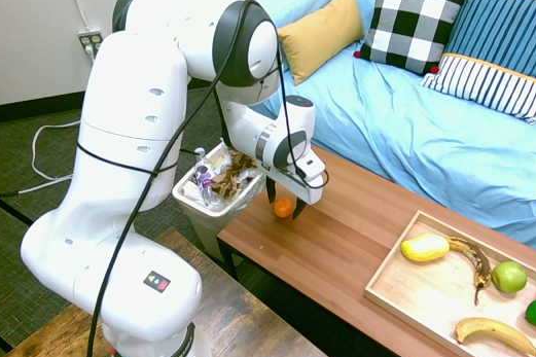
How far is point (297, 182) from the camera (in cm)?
104.9
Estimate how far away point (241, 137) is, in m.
0.902
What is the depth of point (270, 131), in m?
0.892
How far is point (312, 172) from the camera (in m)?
0.996
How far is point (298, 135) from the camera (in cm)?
90.2
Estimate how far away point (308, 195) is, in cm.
104.5
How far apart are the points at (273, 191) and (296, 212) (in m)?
0.092
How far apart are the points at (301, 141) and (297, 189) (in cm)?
19.5
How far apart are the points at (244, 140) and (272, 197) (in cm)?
29.8
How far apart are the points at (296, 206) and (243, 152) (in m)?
0.253
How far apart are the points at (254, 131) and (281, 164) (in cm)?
9.2
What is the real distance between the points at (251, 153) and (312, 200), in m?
0.217
